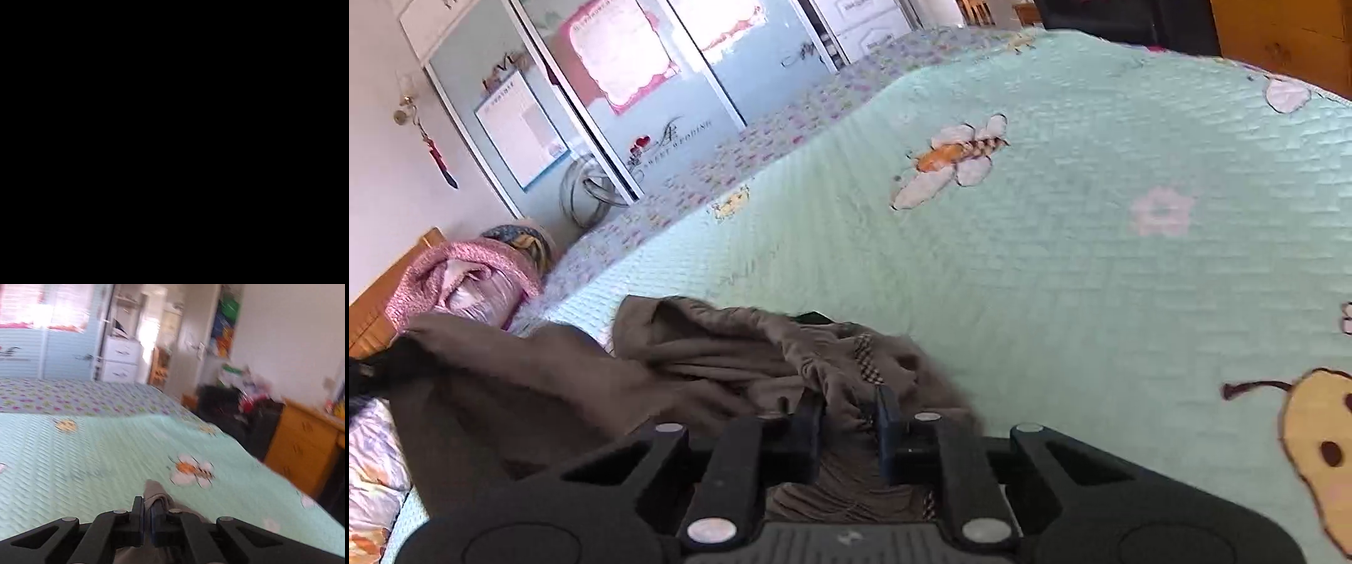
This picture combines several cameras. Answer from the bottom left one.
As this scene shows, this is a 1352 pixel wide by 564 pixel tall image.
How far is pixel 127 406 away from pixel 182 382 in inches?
79.13

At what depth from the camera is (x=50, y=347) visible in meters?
2.017

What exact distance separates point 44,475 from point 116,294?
7.437 ft

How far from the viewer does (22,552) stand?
0.055 m

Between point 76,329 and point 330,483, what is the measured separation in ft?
8.248

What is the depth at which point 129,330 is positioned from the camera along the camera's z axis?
8.582 feet

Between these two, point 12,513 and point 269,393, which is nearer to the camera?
point 12,513

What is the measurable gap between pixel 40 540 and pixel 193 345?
2984 mm

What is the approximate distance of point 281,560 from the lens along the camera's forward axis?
5.9 cm

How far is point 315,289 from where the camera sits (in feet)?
5.158

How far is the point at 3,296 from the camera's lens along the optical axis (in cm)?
155.6

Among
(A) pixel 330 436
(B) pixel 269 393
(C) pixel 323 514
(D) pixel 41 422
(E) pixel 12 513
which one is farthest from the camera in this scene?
(B) pixel 269 393

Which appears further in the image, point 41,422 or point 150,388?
point 150,388

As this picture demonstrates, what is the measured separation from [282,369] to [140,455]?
180.8 centimetres

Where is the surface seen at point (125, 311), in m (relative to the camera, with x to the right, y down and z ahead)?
(-0.533, -1.370, 2.556)

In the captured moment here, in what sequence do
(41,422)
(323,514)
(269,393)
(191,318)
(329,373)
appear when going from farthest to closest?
(191,318) → (269,393) → (329,373) → (41,422) → (323,514)

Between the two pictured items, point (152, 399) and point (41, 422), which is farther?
point (152, 399)

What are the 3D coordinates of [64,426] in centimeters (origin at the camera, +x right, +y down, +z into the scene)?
(-36.7, 0.4, 74.0)

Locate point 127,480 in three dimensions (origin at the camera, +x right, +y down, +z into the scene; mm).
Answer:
(-107, 132, 537)

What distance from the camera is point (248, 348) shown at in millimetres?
2332

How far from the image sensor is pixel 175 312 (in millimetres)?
3167

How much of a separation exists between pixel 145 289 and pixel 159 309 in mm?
379

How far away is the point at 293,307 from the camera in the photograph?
5.962 feet
